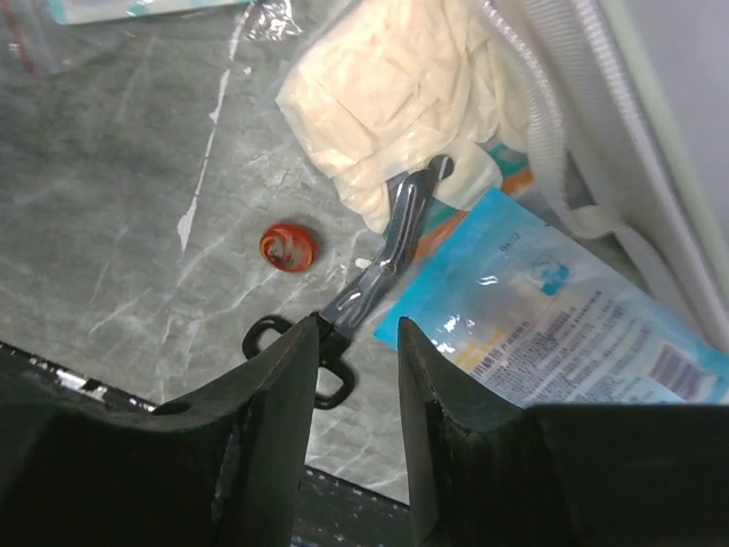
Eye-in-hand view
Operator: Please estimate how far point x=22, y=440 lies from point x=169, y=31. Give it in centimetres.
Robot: 19.7cm.
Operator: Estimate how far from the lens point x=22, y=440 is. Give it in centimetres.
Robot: 3.2cm.
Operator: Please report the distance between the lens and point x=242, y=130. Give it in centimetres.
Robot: 19.5cm.
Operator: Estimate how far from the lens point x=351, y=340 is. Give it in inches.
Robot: 9.0in.
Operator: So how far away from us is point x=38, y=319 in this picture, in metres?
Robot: 0.247m.
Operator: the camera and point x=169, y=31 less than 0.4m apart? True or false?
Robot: True.
